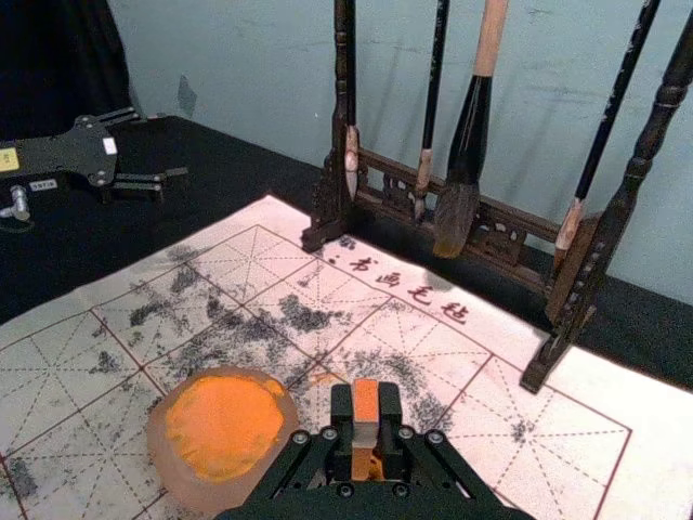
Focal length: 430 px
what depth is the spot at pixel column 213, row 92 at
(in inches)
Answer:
28.1
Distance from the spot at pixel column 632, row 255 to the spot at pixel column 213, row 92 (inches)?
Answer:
25.4
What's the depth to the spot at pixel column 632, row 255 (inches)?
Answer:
15.3
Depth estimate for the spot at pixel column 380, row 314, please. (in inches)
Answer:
14.7
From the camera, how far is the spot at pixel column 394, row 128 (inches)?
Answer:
19.9
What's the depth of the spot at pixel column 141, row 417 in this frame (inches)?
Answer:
12.0
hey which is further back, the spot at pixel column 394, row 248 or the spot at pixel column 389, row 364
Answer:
spot at pixel column 394, row 248
